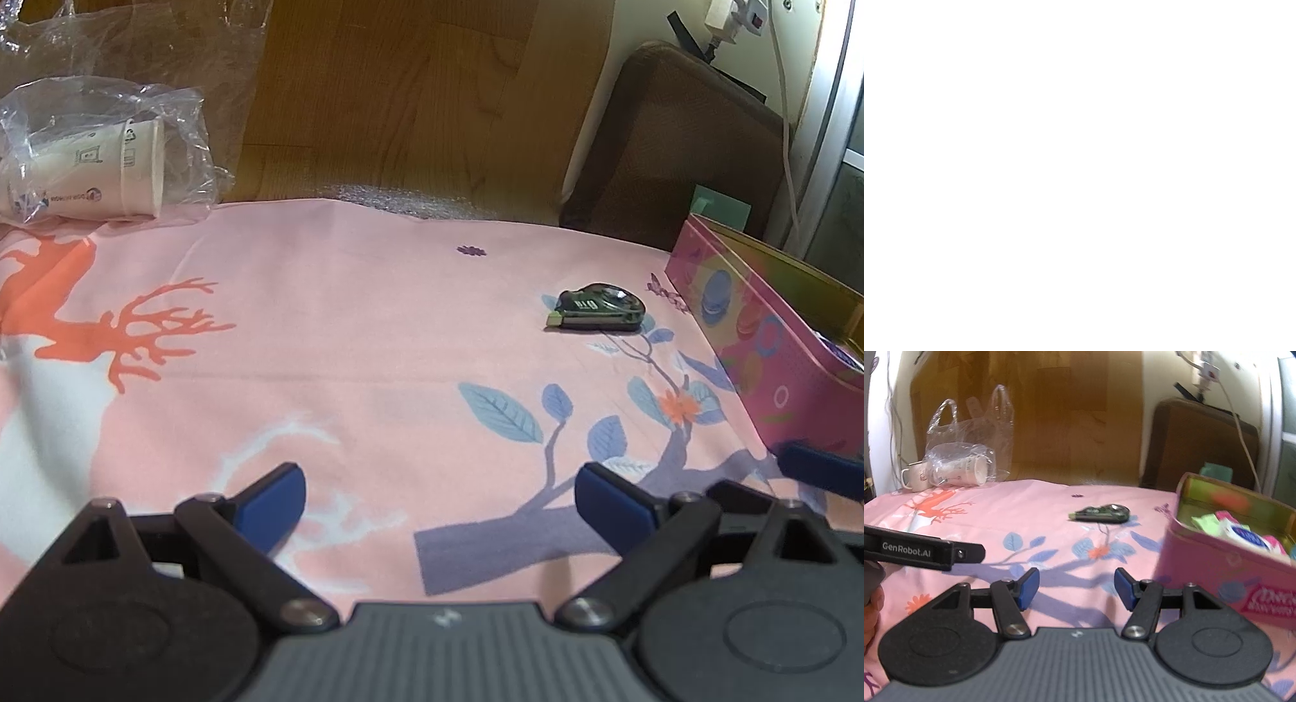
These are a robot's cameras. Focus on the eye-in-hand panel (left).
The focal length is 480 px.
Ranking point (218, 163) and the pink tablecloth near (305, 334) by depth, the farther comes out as point (218, 163).
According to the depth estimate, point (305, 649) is 5.2 centimetres from the camera.
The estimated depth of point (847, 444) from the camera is 20.2 centimetres.
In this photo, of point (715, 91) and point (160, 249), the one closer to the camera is point (160, 249).
